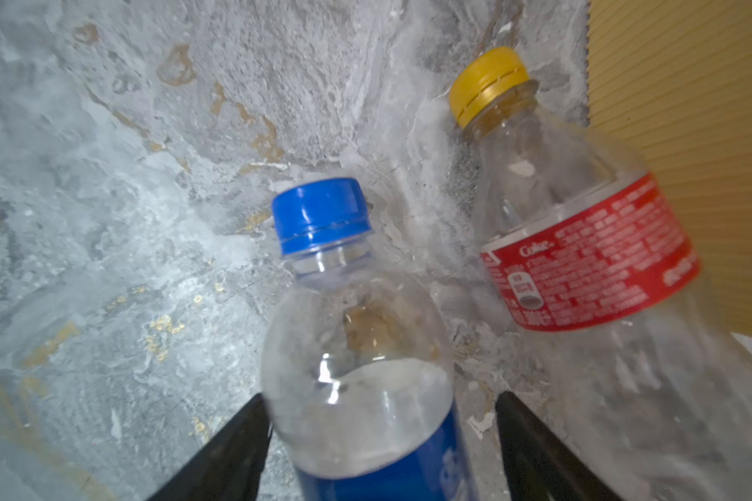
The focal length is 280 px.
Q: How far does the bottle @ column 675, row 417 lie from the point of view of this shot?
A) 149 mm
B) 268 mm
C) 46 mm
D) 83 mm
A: D
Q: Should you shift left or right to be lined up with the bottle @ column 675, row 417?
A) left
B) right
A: B
